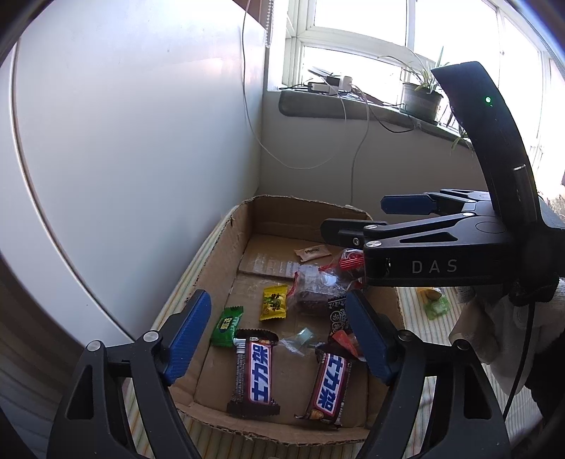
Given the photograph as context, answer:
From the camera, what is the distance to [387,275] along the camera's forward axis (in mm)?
86

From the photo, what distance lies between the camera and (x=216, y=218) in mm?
401

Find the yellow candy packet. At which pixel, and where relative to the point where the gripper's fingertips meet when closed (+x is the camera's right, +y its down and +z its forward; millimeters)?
(273, 302), offset (-5, 35, 86)

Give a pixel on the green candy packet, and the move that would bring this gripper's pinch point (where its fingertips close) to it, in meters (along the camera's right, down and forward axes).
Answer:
(227,325), offset (-0.048, 0.052, 0.060)

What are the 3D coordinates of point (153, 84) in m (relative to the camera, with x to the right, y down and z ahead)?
(-0.122, -0.147, 0.147)

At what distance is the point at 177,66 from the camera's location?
0.557 ft

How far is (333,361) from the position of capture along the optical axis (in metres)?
0.157

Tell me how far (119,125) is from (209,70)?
0.622ft

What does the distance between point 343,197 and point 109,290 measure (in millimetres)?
679

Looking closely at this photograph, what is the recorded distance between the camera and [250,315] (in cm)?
21.5

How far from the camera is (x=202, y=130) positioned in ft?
0.904

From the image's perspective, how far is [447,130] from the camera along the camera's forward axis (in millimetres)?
486

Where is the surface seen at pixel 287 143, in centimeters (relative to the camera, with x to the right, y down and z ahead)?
(2.8, -28.0, 62.3)

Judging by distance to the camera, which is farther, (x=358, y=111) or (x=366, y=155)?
(x=366, y=155)

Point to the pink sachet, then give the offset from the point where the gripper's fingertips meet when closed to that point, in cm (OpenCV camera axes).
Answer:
(313, 251), offset (4.6, -1.2, 15.7)

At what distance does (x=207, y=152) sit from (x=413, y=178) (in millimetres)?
626

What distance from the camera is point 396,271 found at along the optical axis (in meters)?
0.083

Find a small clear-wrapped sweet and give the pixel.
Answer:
[300,339]

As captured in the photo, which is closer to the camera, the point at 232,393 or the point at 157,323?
the point at 232,393

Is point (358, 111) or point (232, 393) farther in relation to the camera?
point (358, 111)

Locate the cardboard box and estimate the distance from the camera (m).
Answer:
[219, 261], 0.214 m

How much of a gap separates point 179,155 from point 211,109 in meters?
0.108
